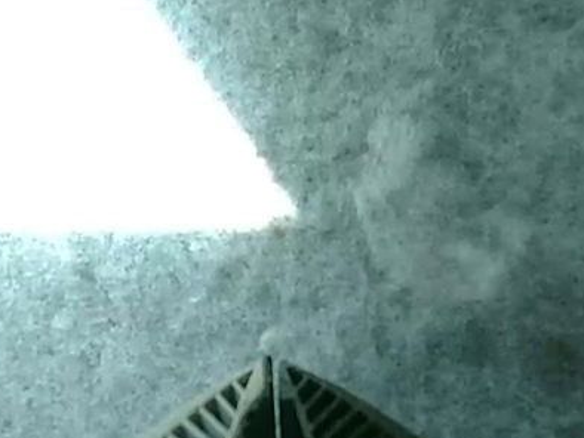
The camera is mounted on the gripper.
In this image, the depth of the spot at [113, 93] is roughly 19 cm.
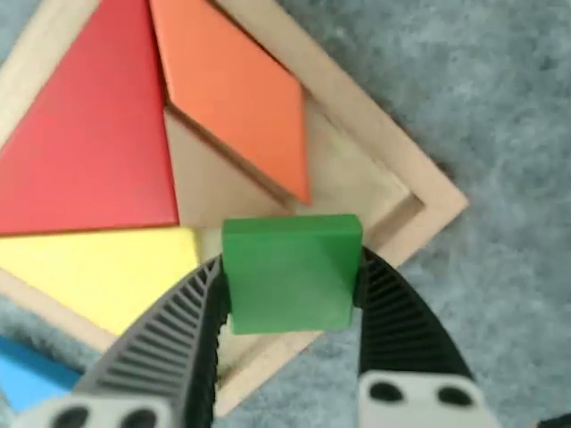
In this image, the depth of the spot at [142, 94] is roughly 11 cm.
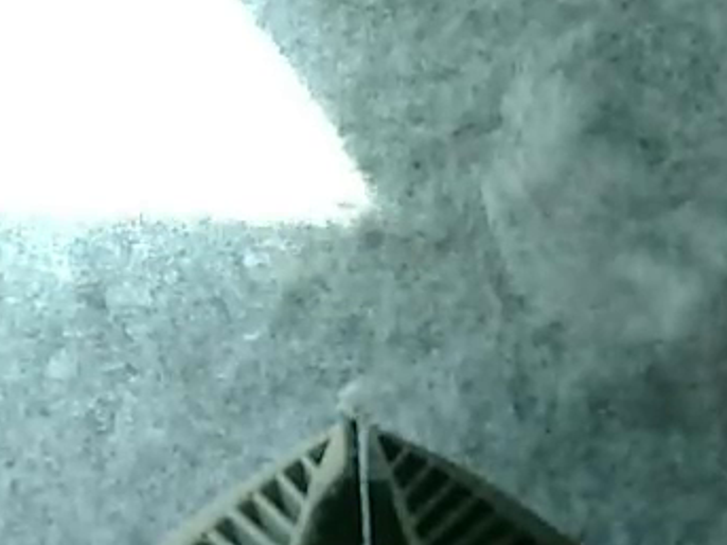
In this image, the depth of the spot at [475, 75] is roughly 16 cm.
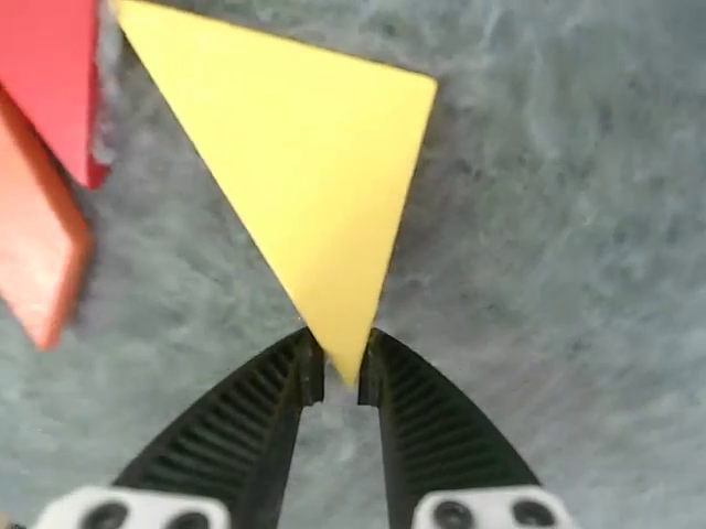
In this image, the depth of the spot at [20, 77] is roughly 11 cm.
